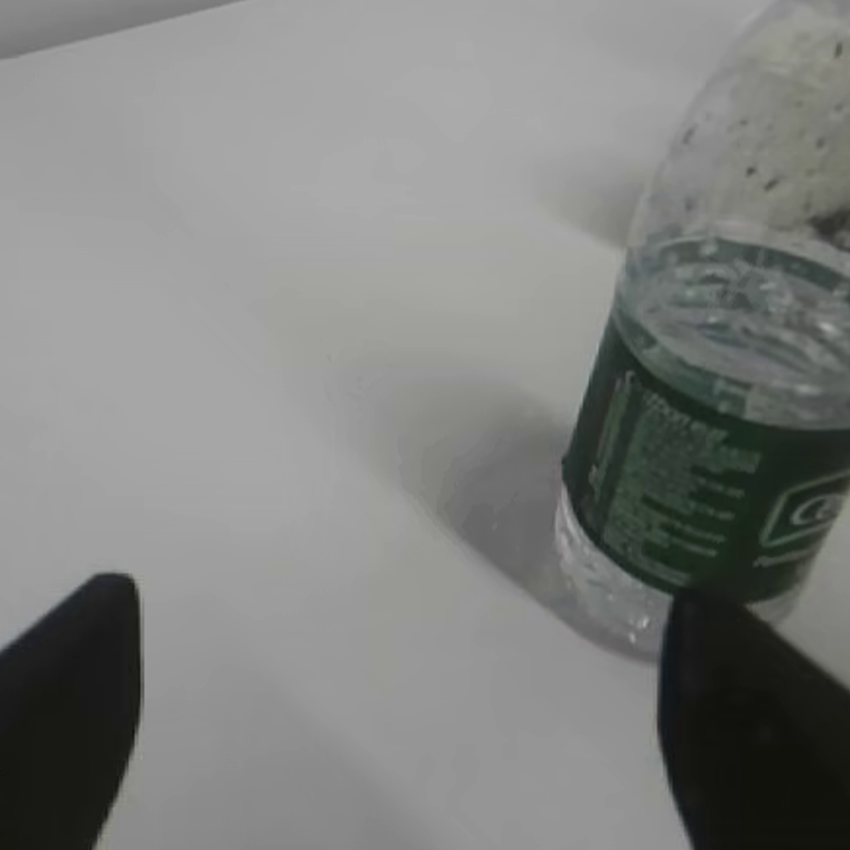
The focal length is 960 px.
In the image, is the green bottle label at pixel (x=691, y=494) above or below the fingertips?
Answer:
above
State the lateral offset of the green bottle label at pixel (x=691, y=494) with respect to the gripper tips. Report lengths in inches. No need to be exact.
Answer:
2in right
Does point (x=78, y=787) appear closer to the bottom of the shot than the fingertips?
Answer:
yes
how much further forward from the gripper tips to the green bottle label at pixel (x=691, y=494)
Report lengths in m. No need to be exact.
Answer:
0.07m
